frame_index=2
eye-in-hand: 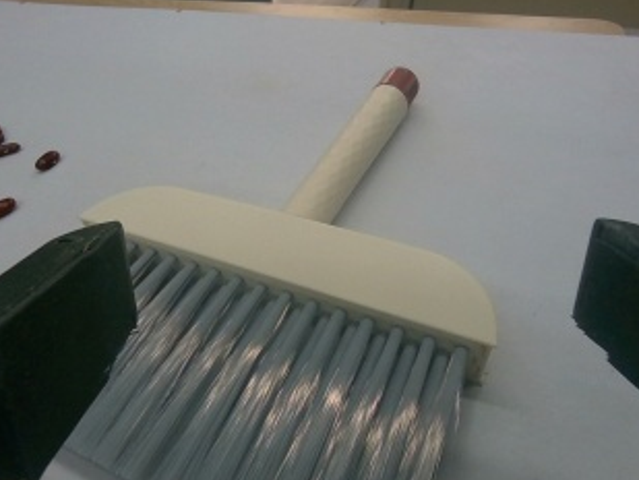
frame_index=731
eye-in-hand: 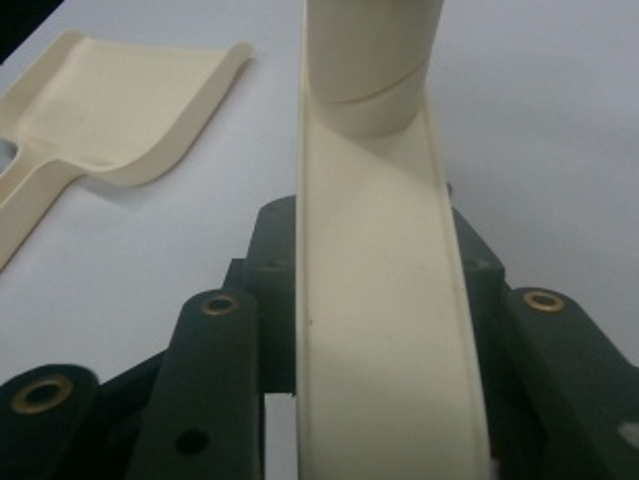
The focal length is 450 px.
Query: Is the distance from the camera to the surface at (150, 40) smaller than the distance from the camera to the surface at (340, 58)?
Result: No.
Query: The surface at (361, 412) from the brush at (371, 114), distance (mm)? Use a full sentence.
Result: The distance separating the surface at (361, 412) and the brush at (371, 114) is roughly 55 mm.
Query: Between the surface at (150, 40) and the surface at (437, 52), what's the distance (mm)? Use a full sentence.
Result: Measured in 3D, the distance from the surface at (150, 40) to the surface at (437, 52) is 205 mm.
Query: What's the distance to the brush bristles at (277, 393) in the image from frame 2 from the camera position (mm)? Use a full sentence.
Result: The camera sees the brush bristles at (277, 393) in the image from frame 2 at a depth of 137 mm.
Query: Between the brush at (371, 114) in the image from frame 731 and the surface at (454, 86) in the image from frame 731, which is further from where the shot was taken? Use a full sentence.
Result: When the surface at (454, 86) in the image from frame 731 and the brush at (371, 114) in the image from frame 731 are compared by camera distance, the farther is the surface at (454, 86) in the image from frame 731.
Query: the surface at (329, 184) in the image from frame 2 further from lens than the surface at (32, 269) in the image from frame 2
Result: Yes.
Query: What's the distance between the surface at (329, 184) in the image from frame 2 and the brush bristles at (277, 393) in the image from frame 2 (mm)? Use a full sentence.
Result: The Euclidean distance from the surface at (329, 184) in the image from frame 2 to the brush bristles at (277, 393) in the image from frame 2 measures 95 mm.
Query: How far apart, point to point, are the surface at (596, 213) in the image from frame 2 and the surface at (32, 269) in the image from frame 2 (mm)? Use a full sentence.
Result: The surface at (596, 213) in the image from frame 2 and the surface at (32, 269) in the image from frame 2 are 205 mm apart.
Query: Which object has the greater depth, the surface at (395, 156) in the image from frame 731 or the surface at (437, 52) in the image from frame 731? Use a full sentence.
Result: Of the pair the surface at (395, 156) in the image from frame 731 and the surface at (437, 52) in the image from frame 731, the one farther out is the surface at (437, 52) in the image from frame 731.
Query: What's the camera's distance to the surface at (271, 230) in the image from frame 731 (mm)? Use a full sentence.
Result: From the lens, the surface at (271, 230) in the image from frame 731 is about 95 mm away.
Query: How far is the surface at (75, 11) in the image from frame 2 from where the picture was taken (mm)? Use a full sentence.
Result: From where the picture was taken, the surface at (75, 11) in the image from frame 2 is about 452 mm away.
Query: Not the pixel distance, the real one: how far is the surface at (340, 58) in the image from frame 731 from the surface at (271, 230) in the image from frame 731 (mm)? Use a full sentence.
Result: A straight line from the surface at (340, 58) in the image from frame 731 to the surface at (271, 230) in the image from frame 731 would be 36 mm long.
